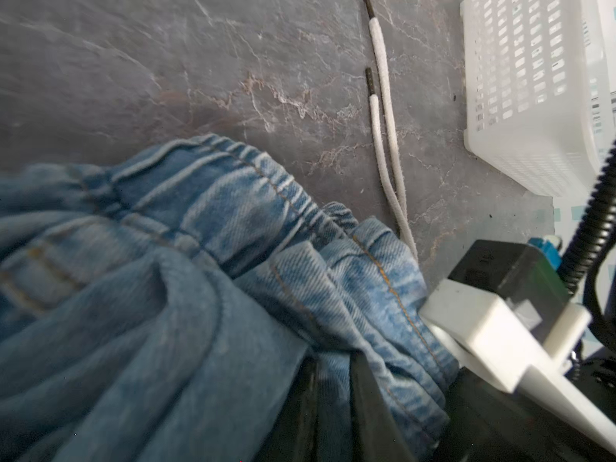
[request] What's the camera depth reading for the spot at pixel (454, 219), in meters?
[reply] 0.255
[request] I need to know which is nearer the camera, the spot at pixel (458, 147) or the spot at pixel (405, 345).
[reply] spot at pixel (405, 345)
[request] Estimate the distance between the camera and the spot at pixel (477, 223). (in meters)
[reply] 0.290
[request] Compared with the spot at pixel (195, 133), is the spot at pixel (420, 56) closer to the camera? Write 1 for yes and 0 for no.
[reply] 0
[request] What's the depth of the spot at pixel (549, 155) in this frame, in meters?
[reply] 0.235
